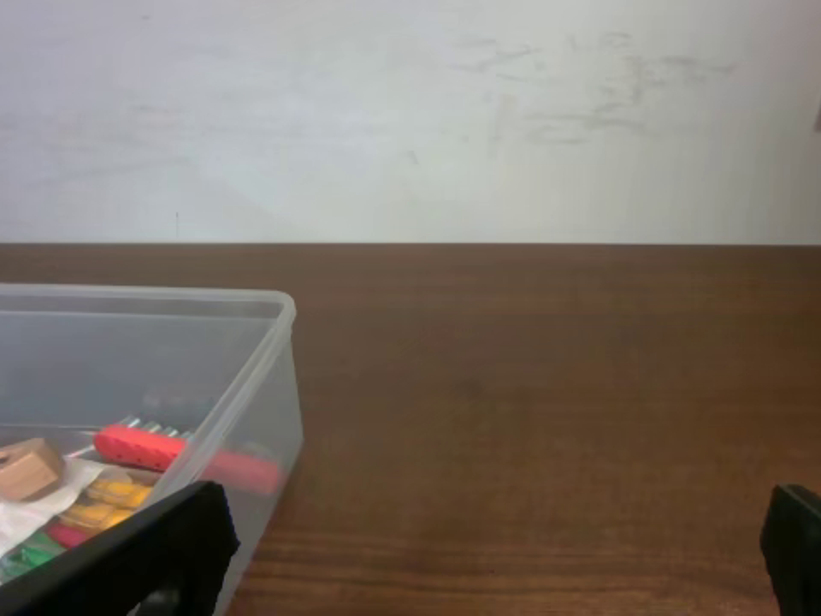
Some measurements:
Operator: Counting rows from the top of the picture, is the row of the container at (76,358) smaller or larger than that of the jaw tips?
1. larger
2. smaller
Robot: 2.
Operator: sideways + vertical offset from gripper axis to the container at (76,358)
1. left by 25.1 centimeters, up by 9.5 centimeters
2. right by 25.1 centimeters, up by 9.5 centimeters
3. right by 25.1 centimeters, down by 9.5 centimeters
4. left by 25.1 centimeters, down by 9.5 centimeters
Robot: 4.
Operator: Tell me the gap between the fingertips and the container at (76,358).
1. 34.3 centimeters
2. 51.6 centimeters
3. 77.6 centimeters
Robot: 1.
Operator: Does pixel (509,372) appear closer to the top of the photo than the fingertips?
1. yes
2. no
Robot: 1.
